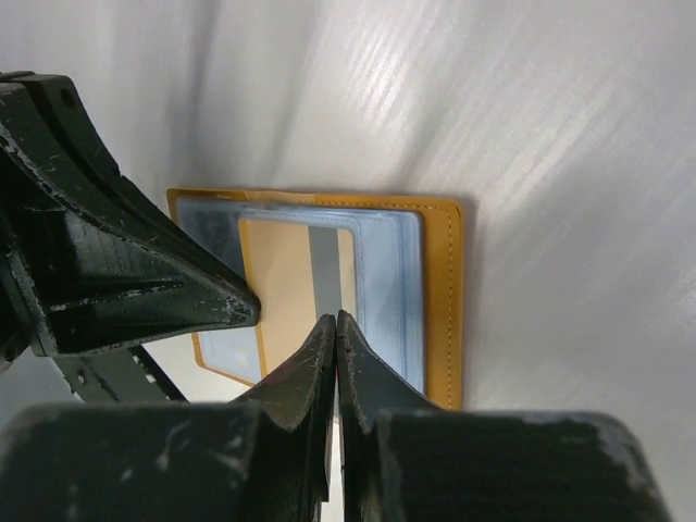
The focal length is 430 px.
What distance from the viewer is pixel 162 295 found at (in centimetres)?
17.6

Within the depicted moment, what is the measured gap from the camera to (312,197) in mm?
165

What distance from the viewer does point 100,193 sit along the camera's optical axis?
0.155 metres

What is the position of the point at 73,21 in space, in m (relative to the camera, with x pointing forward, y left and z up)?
(0.232, 0.151, 0.134)

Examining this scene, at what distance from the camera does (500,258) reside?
0.433 feet

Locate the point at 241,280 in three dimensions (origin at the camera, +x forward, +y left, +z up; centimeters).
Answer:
(19.1, 4.7, -0.7)

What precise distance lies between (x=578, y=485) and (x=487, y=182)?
10.9cm

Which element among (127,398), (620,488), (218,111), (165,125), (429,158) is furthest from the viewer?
(127,398)

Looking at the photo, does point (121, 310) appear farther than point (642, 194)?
Yes

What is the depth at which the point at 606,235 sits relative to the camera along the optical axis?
4.50 inches

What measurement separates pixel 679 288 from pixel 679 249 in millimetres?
10

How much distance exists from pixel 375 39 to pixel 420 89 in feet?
0.075

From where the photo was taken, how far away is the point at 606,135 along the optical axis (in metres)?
0.108

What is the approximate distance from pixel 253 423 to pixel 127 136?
245 mm

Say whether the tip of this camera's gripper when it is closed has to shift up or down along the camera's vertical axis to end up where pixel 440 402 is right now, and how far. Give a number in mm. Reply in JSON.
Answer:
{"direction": "down", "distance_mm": 30}

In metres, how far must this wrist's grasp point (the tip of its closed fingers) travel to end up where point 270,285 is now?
0.051

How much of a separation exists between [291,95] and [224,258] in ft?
0.272

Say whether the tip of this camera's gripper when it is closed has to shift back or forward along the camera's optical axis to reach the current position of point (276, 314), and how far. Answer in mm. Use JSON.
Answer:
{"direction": "forward", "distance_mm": 42}

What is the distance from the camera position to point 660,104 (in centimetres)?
10.1

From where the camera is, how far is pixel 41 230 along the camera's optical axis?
15.3cm

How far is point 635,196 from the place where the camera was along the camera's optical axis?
0.108m

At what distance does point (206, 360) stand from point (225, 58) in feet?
0.530

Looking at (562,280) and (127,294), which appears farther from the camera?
(127,294)

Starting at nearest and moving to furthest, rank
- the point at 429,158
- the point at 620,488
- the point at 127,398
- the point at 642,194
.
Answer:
1. the point at 620,488
2. the point at 642,194
3. the point at 429,158
4. the point at 127,398

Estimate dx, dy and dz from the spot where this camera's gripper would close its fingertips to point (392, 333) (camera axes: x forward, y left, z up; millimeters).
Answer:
(7, -20, -5)

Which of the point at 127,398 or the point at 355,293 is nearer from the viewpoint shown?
the point at 355,293

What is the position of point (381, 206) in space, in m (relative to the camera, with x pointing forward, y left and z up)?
(0.150, -0.012, 0.021)
